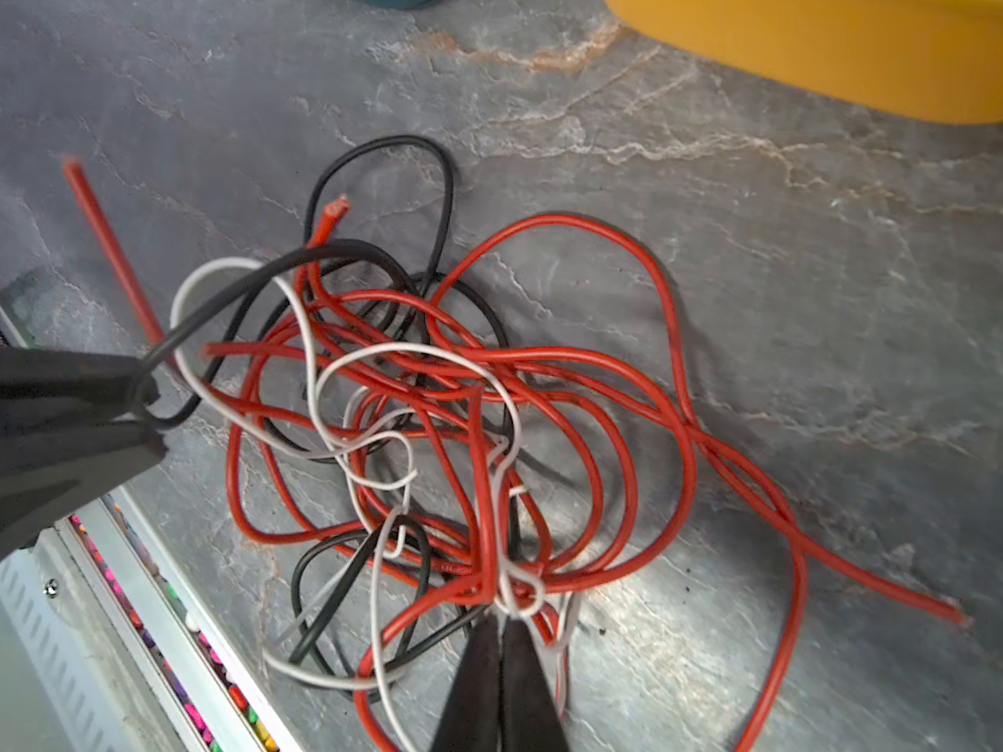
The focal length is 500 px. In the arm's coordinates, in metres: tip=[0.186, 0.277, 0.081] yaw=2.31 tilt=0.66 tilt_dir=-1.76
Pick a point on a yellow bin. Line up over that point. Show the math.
Yellow bin: pixel (965, 28)
Going straight down, the gripper lands at: (572, 559)
Error right in the picture ~ 0.078 m
Error up in the picture ~ 0.101 m
Picture right, in the arm's axes = (cos(yaw), sin(yaw)) = (cos(2.31), sin(2.31)) = (-0.674, 0.739)
Picture up, in the arm's axes = (-sin(yaw), cos(yaw)) = (-0.739, -0.674)
Move = error right * picture right + error up * picture up = 0.078 * (-0.674, 0.739) + 0.101 * (-0.739, -0.674) = (-0.127, -0.010) m
Goal = tip + move = (0.186, 0.277) + (-0.127, -0.010) = (0.059, 0.267) m
Length of the move = sqrt((-0.127)**2 + (-0.010)**2) = 0.127 m
Lined up to begin with (within 0.02 m)? 0.127 >= 0.02, so no
